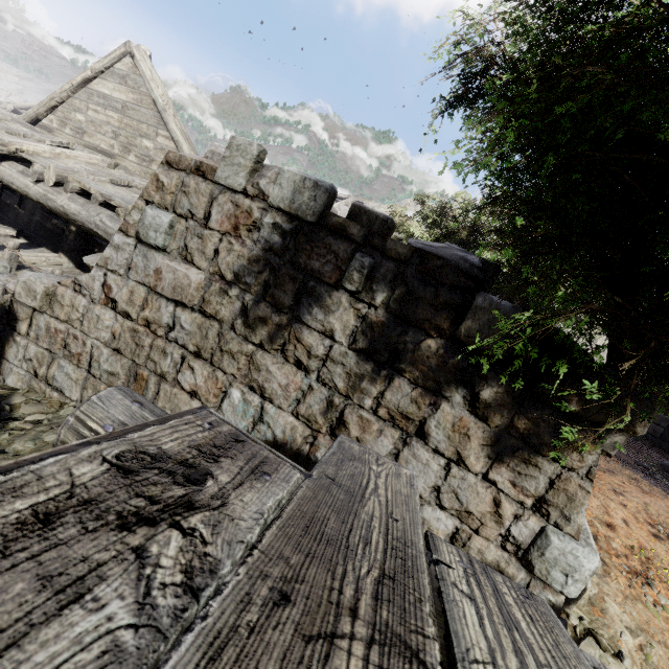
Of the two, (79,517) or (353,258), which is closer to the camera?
(79,517)

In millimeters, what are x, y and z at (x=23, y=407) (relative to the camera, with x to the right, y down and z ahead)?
(-3445, 805, 3705)

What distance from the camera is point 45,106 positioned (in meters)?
10.3

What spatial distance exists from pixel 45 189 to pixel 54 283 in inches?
188

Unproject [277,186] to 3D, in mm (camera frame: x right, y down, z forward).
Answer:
(-509, -1321, 2986)

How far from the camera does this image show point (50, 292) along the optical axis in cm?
392

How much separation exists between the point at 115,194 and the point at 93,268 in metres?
4.22

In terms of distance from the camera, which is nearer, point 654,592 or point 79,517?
point 79,517

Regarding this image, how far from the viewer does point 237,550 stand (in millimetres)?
745

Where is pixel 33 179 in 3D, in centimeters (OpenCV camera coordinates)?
(-631, -326, 702)

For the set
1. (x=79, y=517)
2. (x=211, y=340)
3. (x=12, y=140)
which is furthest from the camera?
(x=12, y=140)

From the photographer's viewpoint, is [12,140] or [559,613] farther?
[12,140]

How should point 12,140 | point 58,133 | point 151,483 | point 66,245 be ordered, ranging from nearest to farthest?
point 151,483, point 12,140, point 66,245, point 58,133

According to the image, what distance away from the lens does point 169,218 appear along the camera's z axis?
3338 millimetres

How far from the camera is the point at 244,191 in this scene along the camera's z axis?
315 centimetres

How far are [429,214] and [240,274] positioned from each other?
17002 millimetres

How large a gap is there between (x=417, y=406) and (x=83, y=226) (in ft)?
24.3

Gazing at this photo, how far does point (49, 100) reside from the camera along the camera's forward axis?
33.4 ft

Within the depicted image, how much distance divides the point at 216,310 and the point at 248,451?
2.40 m

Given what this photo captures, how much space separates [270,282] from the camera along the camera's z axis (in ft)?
10.2

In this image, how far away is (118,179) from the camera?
25.7 ft

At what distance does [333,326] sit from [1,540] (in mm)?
2519

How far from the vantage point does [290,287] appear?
3.07 meters
